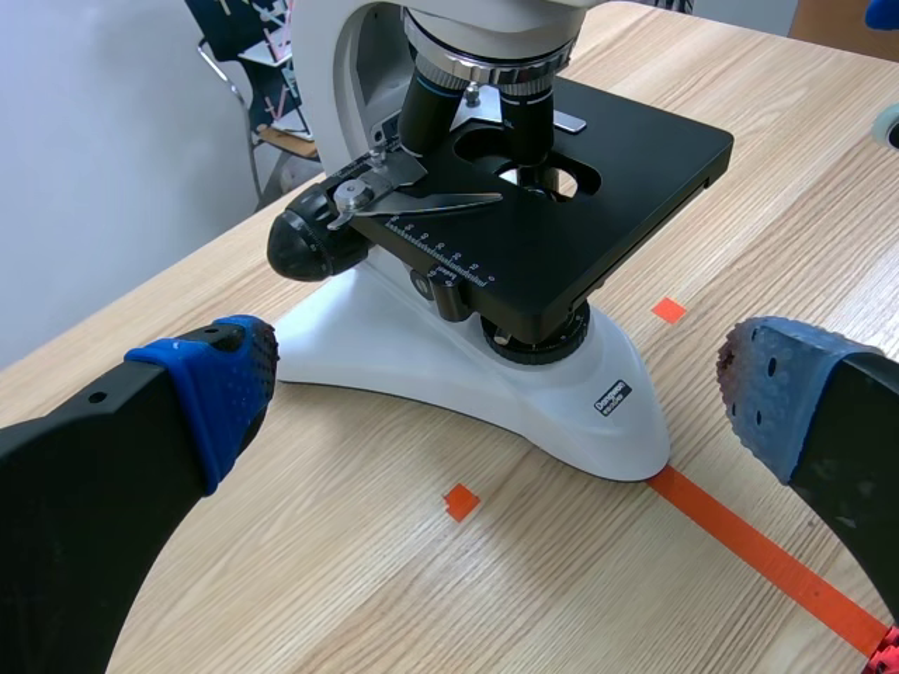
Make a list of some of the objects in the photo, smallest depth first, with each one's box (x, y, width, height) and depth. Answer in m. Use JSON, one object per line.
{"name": "white microscope", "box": [268, 0, 465, 480], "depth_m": 0.240}
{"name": "orange tape strip", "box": [648, 466, 240, 191], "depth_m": 0.280}
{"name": "orange tape square", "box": [444, 483, 36, 39], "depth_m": 0.355}
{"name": "orange tape square", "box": [652, 298, 35, 26], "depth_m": 0.420}
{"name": "chair", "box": [185, 0, 132, 201], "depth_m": 1.189}

